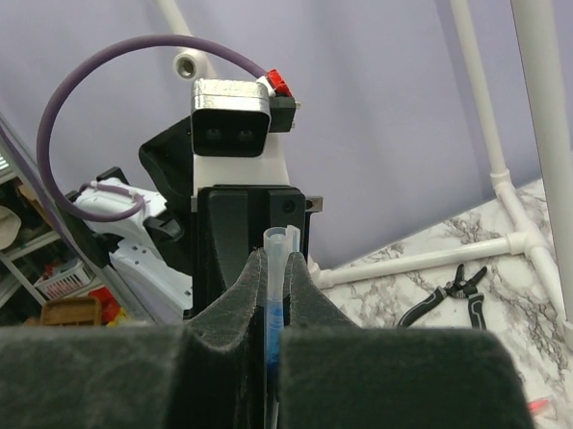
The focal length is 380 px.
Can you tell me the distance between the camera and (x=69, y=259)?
2463 millimetres

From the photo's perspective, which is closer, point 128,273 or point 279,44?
point 128,273

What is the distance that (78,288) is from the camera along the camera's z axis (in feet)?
7.68

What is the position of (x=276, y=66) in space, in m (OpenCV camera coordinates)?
(-0.016, -0.251, 0.639)

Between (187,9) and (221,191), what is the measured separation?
0.51m

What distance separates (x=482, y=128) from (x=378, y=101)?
0.640 feet

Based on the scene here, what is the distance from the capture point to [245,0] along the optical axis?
59.4 cm

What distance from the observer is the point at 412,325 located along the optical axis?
54.9cm

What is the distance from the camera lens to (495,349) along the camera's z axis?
0.03m

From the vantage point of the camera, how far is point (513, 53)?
2.177 ft

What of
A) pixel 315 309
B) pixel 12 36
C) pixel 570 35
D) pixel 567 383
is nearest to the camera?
pixel 315 309

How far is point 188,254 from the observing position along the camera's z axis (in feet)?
1.11

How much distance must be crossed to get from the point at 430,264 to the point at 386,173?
203 millimetres

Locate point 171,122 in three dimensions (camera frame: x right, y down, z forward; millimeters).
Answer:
(-197, -159, 655)

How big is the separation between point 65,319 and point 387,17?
228.8cm

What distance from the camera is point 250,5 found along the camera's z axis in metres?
0.60

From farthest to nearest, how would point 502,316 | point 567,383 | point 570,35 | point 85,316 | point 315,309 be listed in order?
point 85,316, point 570,35, point 502,316, point 567,383, point 315,309

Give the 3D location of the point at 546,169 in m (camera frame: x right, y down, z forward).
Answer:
(0.227, -0.039, 0.319)

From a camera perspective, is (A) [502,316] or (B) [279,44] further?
(B) [279,44]

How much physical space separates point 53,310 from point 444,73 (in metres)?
2.36

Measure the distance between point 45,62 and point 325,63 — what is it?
451 mm

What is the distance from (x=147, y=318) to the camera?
766mm

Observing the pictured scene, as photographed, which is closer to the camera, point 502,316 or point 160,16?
point 502,316
